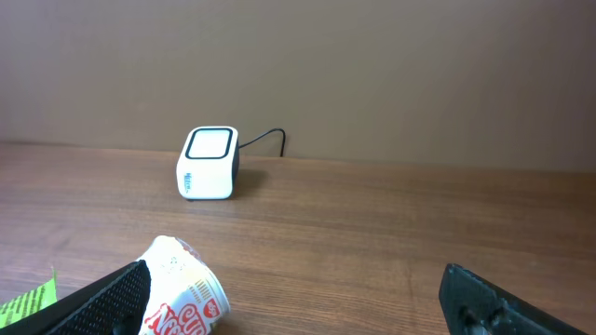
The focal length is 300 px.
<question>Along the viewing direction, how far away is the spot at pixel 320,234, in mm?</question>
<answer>408</answer>
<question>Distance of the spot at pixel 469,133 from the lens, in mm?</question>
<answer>568</answer>
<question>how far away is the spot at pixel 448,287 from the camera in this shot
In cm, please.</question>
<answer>9.1</answer>
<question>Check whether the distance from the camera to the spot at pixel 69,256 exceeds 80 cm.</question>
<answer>no</answer>
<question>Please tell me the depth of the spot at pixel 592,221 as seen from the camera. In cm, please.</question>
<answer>43.3</answer>
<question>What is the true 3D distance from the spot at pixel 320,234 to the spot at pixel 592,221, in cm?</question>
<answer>39.6</answer>
